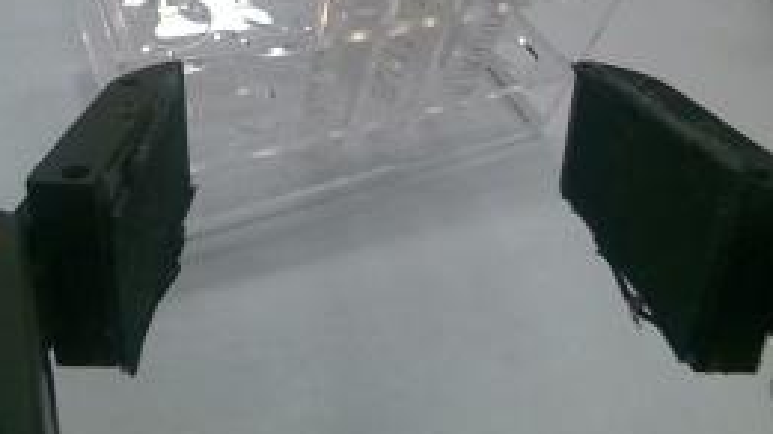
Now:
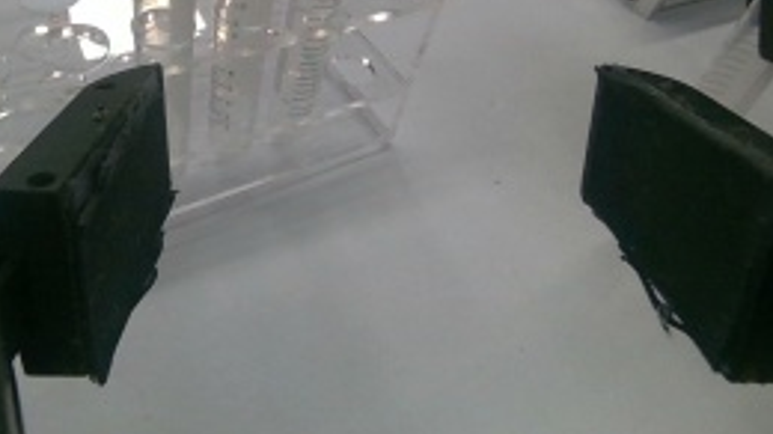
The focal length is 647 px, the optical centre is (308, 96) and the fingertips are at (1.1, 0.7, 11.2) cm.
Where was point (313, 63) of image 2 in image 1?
[488, 40]
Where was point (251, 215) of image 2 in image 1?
[401, 194]
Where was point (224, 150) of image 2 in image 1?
[381, 125]
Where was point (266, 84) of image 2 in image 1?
[435, 59]
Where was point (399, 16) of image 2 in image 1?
out of view
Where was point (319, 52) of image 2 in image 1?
[497, 28]
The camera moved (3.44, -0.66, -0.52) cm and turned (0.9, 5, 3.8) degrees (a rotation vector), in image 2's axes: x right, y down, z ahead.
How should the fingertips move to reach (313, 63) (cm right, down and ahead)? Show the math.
In image 1: (488, 40)
Lens distortion: small
Without the rotation = (488, 40) rotated by (-0.9, -5, -3.8) degrees = (425, 42)
Shift in x = 425 - 313 = 112 px
Pixels from centre = 425 - 308 = 117 px
Depth = (focal length × move right - pixels from centre × move ahead) / shift = (647 × 3.44 - 117 × (-0.52)) / 112 = (2225.68 - (-60.84)) / 112 = 2286.52 / 112 = 20.4 cm
Right of the camera = (x - centre x) × depth / focal length = (313 - 308) × 20.4 / 647 = 0.2 cm
Down from the camera = (y - centre y) × depth / focal length = (63 - 96) × 20.4 / 647 = -1.0 cm
Offset = (right, down, depth) - fingertips = (0.2, -1.0, 20.4) - (1.1, 0.7, 11.2) = (-0.9, -1.7, 9.2) cm
Is that point where the fingertips would close? no
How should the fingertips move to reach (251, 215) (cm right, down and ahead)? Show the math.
In image 1: (401, 194)
Lens distortion: small
Without the rotation = (401, 194) rotated by (-0.9, -5, -3.8) degrees = (351, 199)
Shift in x = 351 - 251 = 100 px
Pixels from centre = 351 - 308 = 43 px
Depth = (focal length × move right - pixels from centre × move ahead) / shift = (647 × 3.44 - 43 × (-0.52)) / 100 = (2225.68 - (-22.36)) / 100 = 2248.04 / 100 = 22.5 cm
Right of the camera = (x - centre x) × depth / focal length = (251 - 308) × 22.5 / 647 = -2.0 cm
Down from the camera = (y - centre y) × depth / focal length = (215 - 96) × 22.5 / 647 = 4.1 cm
Offset = (right, down, depth) - fingertips = (-2.0, 4.1, 22.5) - (1.1, 0.7, 11.2) = (-3.1, 3.4, 11.3) cm
Is that point where the fingertips would close? no
